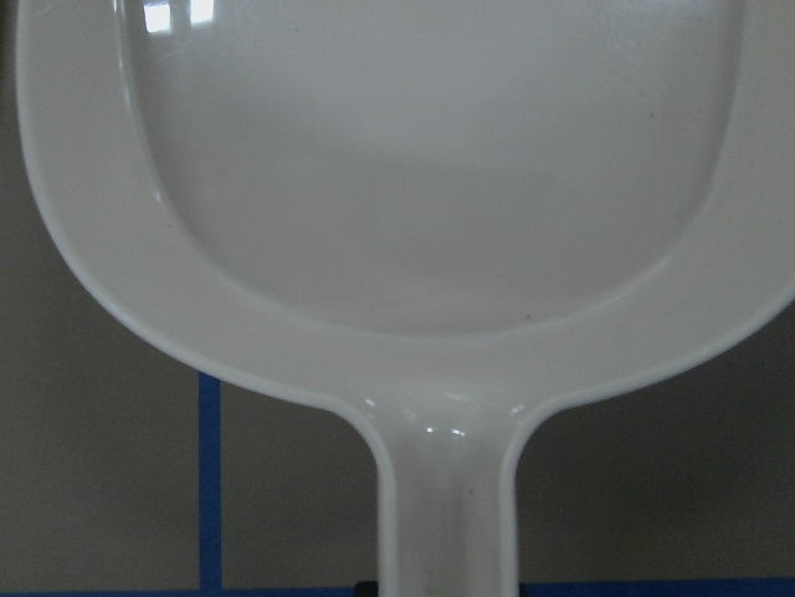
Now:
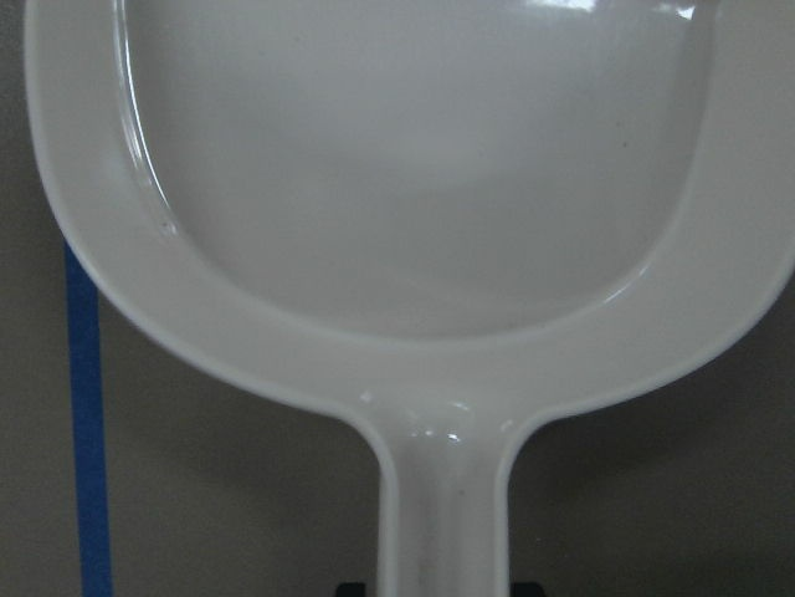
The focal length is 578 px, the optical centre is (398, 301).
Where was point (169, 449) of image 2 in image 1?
[267, 417]
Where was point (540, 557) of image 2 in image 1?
[548, 513]
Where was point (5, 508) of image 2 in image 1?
[145, 456]
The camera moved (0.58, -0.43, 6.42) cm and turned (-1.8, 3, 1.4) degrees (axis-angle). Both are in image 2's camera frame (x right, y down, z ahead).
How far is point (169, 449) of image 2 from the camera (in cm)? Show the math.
In image 1: (267, 417)
Lens distortion: small
With the camera's turn undone = (267, 417) rotated by (1.8, -3, -1.4) degrees = (238, 403)
Disparity in x = 238 - 169 = 69 px
Pixels from centre = 238 - 398 = -160 px
Depth = (focal length × move right - pixels from centre × move ahead) / disparity = (578 × 0.58 - (-160) × 6.42) / 69 = (335.24 - (-1027.2)) / 69 = 1362.44 / 69 = 19.7 cm
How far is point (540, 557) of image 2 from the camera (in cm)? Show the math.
In image 1: (548, 513)
Lens distortion: small
With the camera's turn undone = (548, 513) rotated by (1.8, -3, -1.4) degrees = (519, 487)
Disparity in y = 487 - 557 = -70 px
Pixels from centre = 487 - 301 = 186 px
Depth = (focal length × move down - pixels from centre × move ahead) / disparity = (578 × (-0.43) - 186 × 6.42) / (-70) = (-248.54 - 1194.12) / (-70) = -1442.66 / (-70) = 20.6 cm
